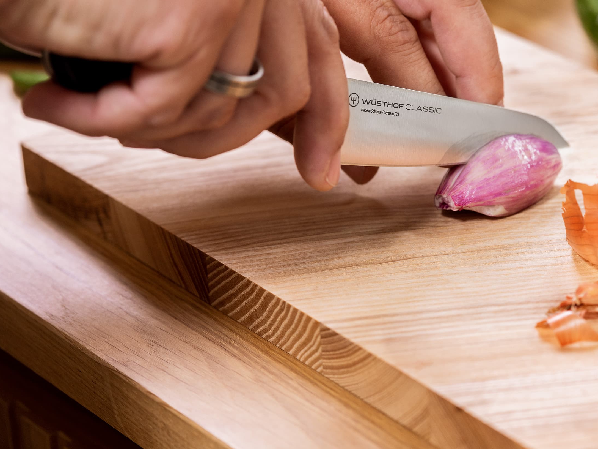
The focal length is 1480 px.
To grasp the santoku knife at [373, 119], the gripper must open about 3.5 centimetres.
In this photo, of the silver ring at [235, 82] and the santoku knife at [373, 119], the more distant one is the santoku knife.
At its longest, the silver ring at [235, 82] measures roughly 2.2 centimetres.
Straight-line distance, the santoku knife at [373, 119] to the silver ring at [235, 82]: 10.5 centimetres.
